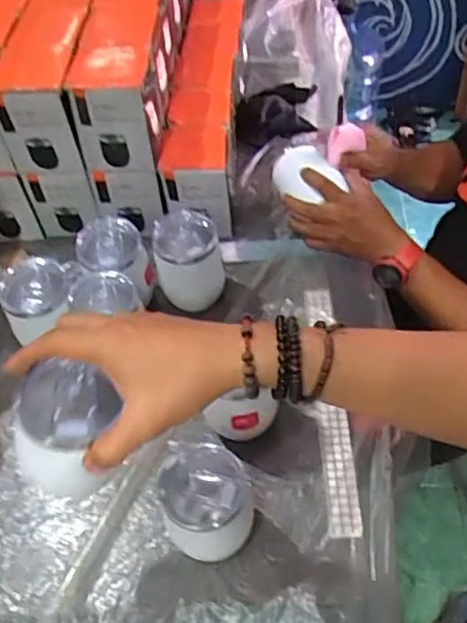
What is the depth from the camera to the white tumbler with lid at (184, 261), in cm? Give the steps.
Edge pixels: (178, 209), (198, 313)
True span parallel to the image plane ≈ 13.5 cm
Span in pixels = √((198 - 178)² + (313 - 209)²) = 106 px
Focal length ≈ 620 px
Distance = focal length · true span / span in pixels = 620 · 13.5 / 106 = 79.0 cm
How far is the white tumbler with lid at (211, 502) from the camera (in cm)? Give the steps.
Edge pixels: (207, 442), (208, 563)
True span parallel to the image plane ≈ 11.6 cm
Span in pixels = √((208 - 207)² + (563 - 442)²) = 121 px
Distance = focal length · true span / span in pixels = 620 · 11.6 / 121 = 59.4 cm
